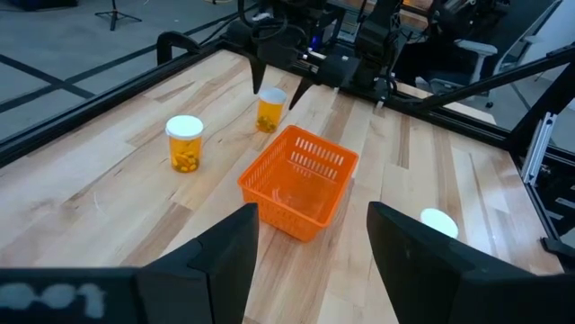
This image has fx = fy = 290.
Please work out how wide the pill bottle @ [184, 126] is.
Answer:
38 mm.
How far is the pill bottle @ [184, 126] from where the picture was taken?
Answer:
366 mm.
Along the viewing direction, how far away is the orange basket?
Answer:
436 mm.
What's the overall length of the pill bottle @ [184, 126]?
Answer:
76 mm.
